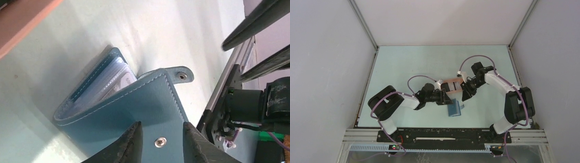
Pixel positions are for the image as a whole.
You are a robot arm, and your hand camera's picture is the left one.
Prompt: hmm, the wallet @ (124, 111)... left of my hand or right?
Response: My answer: left.

